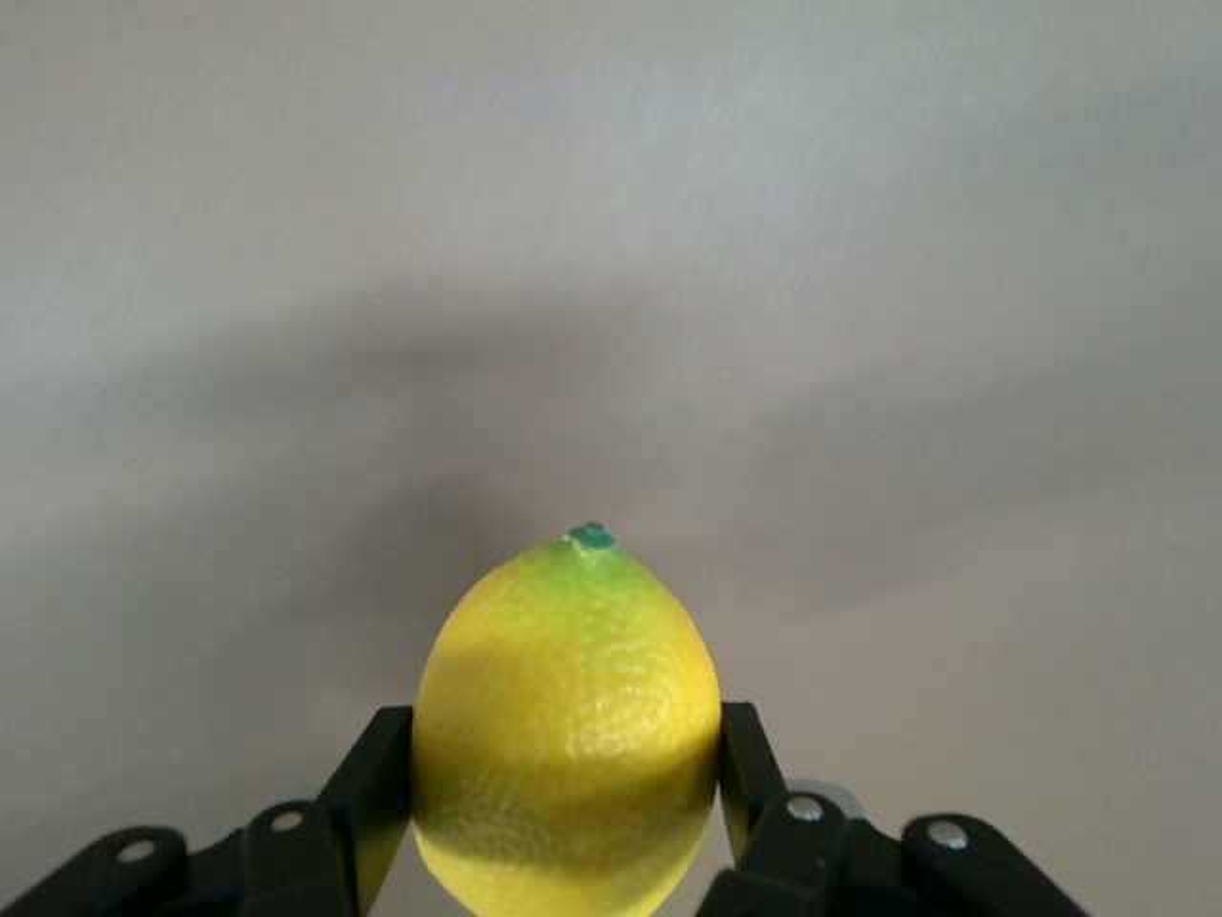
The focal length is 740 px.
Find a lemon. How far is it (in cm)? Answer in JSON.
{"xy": [566, 726], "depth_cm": 12.5}
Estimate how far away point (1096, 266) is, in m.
0.247
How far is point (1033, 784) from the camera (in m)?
0.303
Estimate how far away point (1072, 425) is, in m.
0.262
